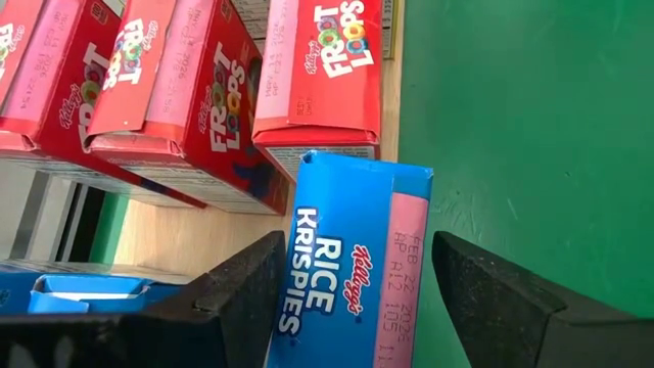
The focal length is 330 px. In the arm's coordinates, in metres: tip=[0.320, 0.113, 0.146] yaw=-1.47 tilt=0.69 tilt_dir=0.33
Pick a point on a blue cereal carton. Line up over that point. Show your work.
Blue cereal carton: pixel (348, 297)
Spot straight below the gripper: (360, 245)
Error right in the image ≈ -0.001 m
Error up in the image ≈ -0.017 m
Image right, in the arm's axes = (cos(yaw), sin(yaw)) = (cos(-1.47), sin(-1.47)) = (0.101, -0.995)
Image up, in the arm's axes = (-sin(yaw), cos(yaw)) = (0.995, 0.101)
Move = error right × image right + error up × image up = -0.001 × (0.101, -0.995) + (-0.017) × (0.995, 0.101) = (-0.017, -0.001) m
Goal = tip + move = (0.320, 0.113) + (-0.017, -0.001) = (0.303, 0.112) m
Distance to move = √((-0.017)² + (-0.001)²) = 0.017 m
Lined up to begin with (within 0.02 m)? 0.017 < 0.02, so yes
